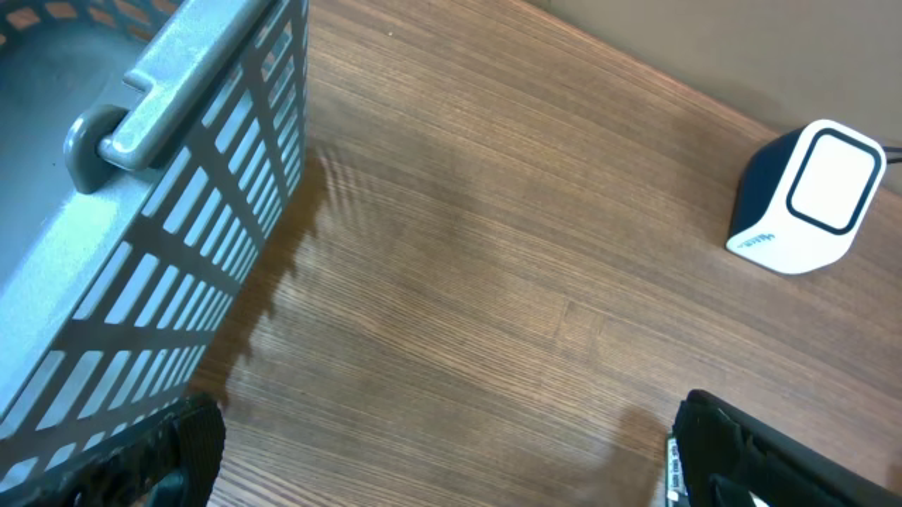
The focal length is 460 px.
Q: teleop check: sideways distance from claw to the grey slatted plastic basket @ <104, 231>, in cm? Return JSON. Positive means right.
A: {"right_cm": -8.1}
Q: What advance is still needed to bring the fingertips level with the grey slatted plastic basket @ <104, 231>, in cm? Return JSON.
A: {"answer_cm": 2.8}
